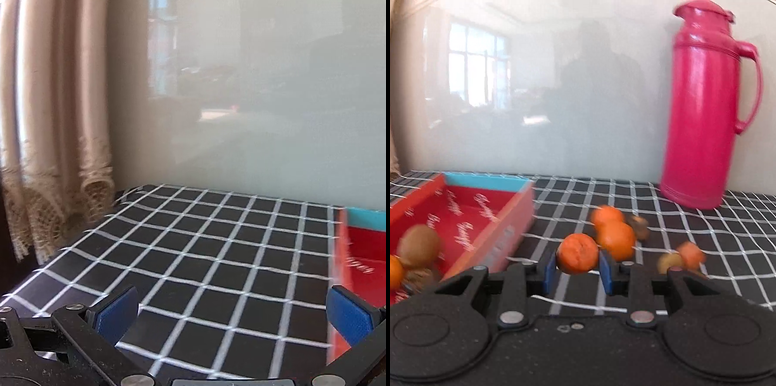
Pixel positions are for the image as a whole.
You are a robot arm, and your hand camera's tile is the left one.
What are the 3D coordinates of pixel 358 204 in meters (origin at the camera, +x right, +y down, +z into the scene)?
(0.274, 0.017, 0.493)

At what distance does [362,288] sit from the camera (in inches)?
10.53

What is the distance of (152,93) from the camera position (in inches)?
22.43

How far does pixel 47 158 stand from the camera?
1.689 ft

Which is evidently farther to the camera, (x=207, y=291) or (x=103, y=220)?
(x=103, y=220)

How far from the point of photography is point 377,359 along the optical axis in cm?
6.1

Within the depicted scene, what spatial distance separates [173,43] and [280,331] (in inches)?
19.08

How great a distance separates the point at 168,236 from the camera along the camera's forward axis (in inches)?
14.94

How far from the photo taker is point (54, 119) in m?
0.52

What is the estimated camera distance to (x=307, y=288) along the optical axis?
0.28 m

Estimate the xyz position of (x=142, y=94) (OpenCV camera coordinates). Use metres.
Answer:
(-0.096, -0.181, 0.577)

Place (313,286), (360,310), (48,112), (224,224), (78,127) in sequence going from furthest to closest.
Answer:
(78,127) → (48,112) → (224,224) → (313,286) → (360,310)

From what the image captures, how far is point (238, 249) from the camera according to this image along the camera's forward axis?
35.3cm

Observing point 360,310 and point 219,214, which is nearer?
point 360,310

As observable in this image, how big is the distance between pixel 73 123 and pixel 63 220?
0.571 ft

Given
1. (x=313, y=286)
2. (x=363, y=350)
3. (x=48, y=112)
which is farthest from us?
(x=48, y=112)

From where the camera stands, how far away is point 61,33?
1.611ft

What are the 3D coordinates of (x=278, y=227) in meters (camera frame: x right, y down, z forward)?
(0.107, 0.044, 0.400)

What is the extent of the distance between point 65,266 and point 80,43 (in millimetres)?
378

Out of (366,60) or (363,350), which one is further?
(366,60)

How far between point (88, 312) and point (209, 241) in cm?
27.4

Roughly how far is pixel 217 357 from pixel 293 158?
384 mm

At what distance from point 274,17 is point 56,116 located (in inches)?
15.81
